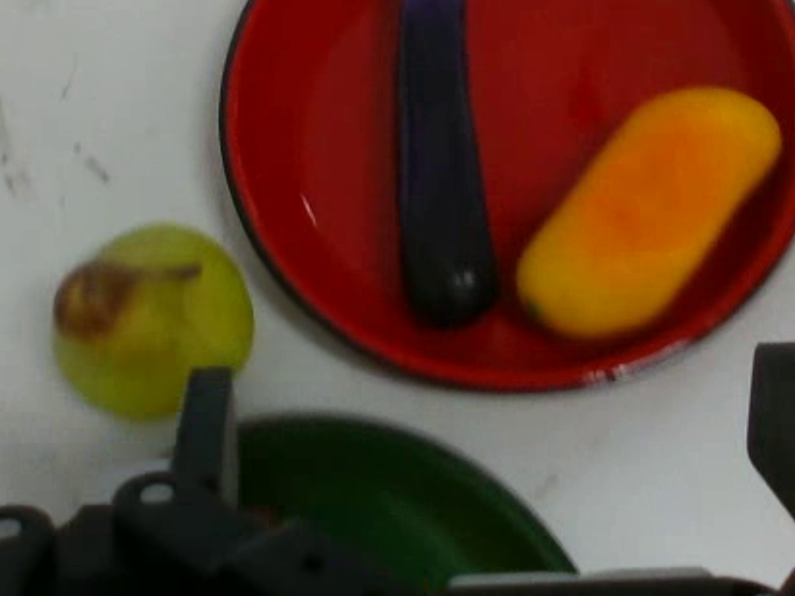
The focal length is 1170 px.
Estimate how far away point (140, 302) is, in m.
0.41
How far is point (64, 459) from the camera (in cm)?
48.8
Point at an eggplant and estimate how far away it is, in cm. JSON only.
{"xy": [440, 124], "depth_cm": 46.6}
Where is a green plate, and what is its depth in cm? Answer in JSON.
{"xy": [397, 502], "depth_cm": 45.0}
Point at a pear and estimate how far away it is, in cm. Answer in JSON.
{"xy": [151, 318], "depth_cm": 41.5}
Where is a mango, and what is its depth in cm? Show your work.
Pixel: (647, 211)
Opposite edges: (554, 332), (740, 93)
Size in pixels = sqrt((740 - 554)^2 + (332 - 93)^2) = 303 px
Actual size: about 11.8 cm
Depth = focal length * actual size / size in pixels = 1170 * 11.8 / 303 = 45.6 cm
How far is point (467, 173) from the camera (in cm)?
46.0
